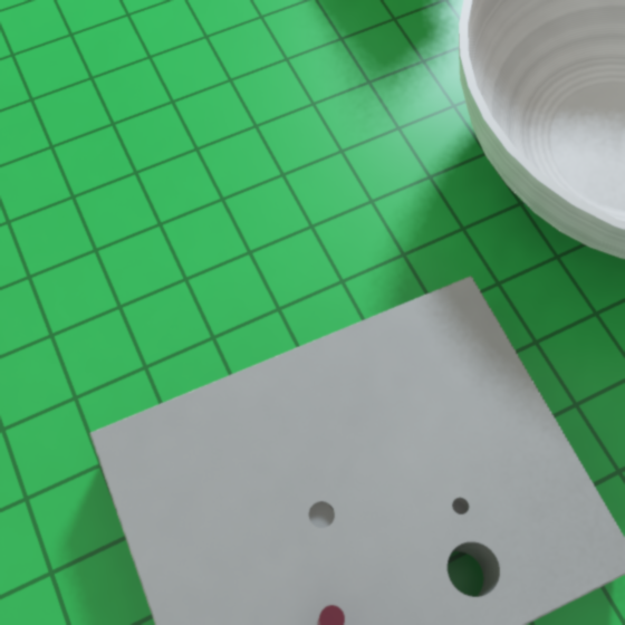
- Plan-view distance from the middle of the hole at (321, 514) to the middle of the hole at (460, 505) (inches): 2 in
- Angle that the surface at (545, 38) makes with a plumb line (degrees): 43°
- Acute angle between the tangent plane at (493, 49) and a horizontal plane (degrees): 58°
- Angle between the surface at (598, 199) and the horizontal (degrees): 3°
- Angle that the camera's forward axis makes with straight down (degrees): 24°
